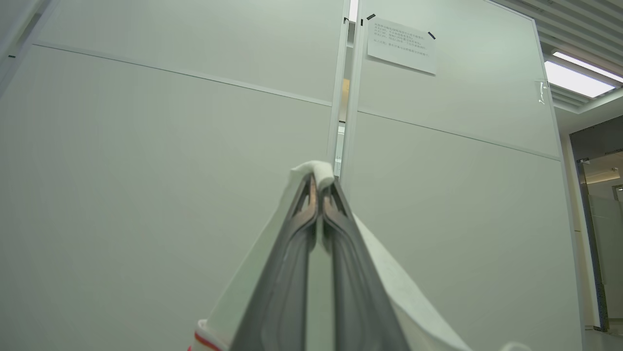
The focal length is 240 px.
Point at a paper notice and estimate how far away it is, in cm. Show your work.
Position in the image: (401, 46)
Opposite edges: (367, 34), (436, 54)
Size in pixels = √((436 − 367)² + (54 − 34)²) = 72 px
True size ≈ 29.0 cm
Depth = focal length × true size ÷ size in pixels = 240 × 29.0 ÷ 72 = 96.7 cm
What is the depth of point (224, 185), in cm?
69.3
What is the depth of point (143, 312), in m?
0.576
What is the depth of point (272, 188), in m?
0.719
